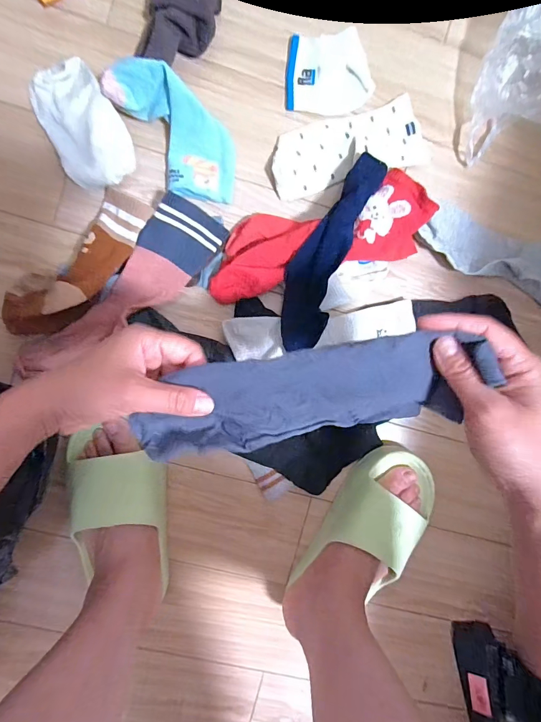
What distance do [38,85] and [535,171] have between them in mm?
625

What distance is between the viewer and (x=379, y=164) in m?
0.436

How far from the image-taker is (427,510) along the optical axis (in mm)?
473

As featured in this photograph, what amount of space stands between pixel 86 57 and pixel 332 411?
51.1cm

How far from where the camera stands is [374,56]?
0.462 metres

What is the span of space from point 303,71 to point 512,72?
25.3cm

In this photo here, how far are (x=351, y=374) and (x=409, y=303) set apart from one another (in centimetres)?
24.4

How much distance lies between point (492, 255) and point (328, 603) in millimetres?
473

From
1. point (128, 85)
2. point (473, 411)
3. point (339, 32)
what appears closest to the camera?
point (473, 411)

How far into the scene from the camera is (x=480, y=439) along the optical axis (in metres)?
0.256

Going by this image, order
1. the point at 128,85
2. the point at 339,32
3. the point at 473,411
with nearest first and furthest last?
the point at 473,411
the point at 128,85
the point at 339,32

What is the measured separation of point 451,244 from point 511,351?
0.908ft

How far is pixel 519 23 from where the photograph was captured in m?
0.425

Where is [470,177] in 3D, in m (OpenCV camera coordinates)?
(0.262, -0.240, 0.484)

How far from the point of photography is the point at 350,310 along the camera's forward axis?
476 millimetres

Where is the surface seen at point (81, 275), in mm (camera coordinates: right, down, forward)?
(-207, -93, 405)

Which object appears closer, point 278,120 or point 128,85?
point 128,85

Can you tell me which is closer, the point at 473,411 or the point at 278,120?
the point at 473,411

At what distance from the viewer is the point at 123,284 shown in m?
0.437

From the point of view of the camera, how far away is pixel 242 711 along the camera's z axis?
1.649ft

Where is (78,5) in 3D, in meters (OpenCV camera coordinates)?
(-0.227, -0.420, 0.438)

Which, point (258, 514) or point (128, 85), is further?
point (258, 514)

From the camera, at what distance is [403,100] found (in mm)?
470
